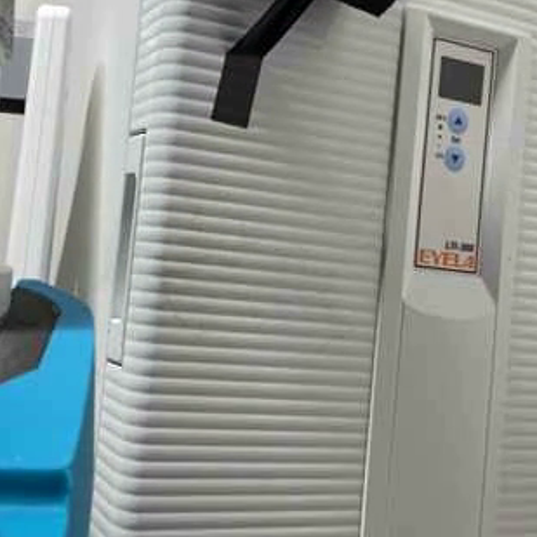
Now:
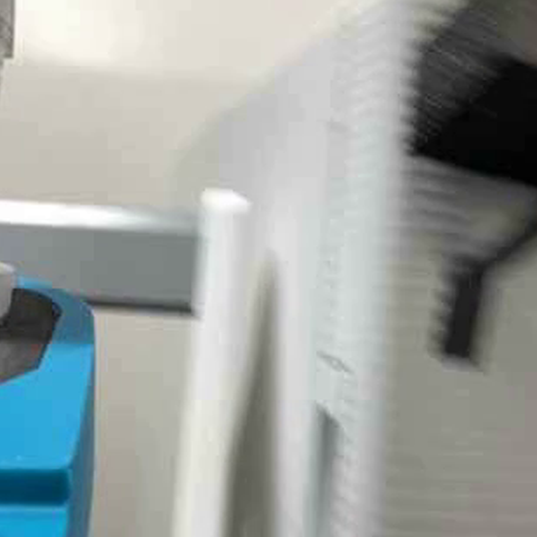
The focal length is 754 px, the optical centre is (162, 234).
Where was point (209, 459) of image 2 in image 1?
[34, 225]
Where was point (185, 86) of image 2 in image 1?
out of view
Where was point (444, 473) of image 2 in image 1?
[217, 214]
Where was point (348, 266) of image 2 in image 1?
[151, 53]
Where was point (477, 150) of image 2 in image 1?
out of view
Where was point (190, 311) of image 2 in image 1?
[23, 111]
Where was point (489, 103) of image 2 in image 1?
out of view
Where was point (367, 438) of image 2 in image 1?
[159, 187]
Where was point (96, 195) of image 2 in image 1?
out of view
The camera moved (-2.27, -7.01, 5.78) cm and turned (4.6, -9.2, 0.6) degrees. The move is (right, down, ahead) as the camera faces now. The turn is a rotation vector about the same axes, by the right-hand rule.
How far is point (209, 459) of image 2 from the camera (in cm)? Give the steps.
In image 1: (34, 225)
Lens distortion: small
With the camera's turn undone = (34, 225) rotated by (-4.6, 9.2, -0.6) degrees = (156, 286)
Parallax in y = 286 − 459 = -173 px
Pixels from centre = 286 − 234 = 52 px
Depth = (focal length × move down − pixels from centre × move ahead) ÷ parallax = (754 × (-7.01) − 52 × 5.78) ÷ (-173) = (-5285.54 − 300.56) ÷ (-173) = -5586.1 ÷ (-173) = 32.3 cm
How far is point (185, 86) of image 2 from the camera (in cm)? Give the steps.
In image 1: out of view, so can't triangulate
Depth by eye ≈ 111.3 cm
